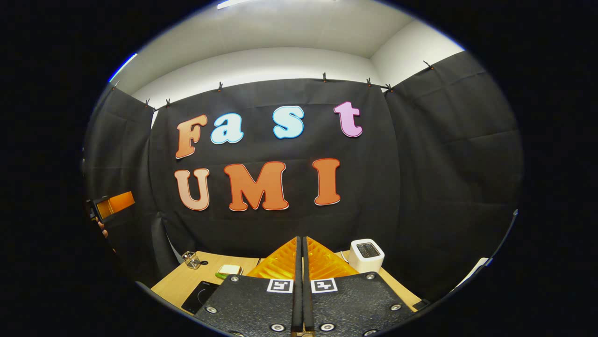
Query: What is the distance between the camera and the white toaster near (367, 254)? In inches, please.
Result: The image puts the white toaster near (367, 254) at a depth of 19 in.
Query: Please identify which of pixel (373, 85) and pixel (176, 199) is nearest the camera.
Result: Between pixel (373, 85) and pixel (176, 199), the one closer to the camera is pixel (176, 199).
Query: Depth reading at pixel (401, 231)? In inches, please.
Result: The estimated depth of pixel (401, 231) from the camera is 30 in.
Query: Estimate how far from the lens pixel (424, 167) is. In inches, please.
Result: Pixel (424, 167) sits 26 in from the camera.
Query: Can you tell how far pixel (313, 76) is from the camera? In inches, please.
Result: Relative to the camera, pixel (313, 76) sits at a depth of 43 in.
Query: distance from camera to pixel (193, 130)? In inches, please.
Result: From where the picture was taken, pixel (193, 130) is about 31 in away.
